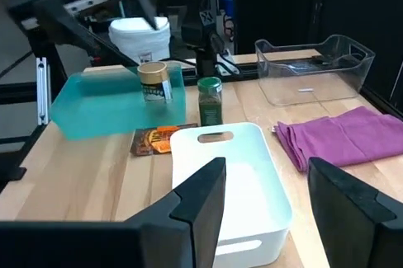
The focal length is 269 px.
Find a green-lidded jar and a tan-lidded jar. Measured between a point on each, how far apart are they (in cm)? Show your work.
Green-lidded jar: pixel (210, 98), depth ≈ 48.6 cm
Tan-lidded jar: pixel (153, 82), depth ≈ 52.1 cm
Difference across the image ≈ 12.1 cm
Depth difference = 52.1 − 48.6 = 3.5 cm
Distance = √(difference across the image² + depth difference²) = √(12.1² + 3.5²) = 12.6 cm
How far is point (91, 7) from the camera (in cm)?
32.6
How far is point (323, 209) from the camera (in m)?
0.087
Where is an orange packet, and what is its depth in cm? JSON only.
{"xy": [153, 139], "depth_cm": 50.7}
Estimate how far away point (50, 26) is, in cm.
29.7
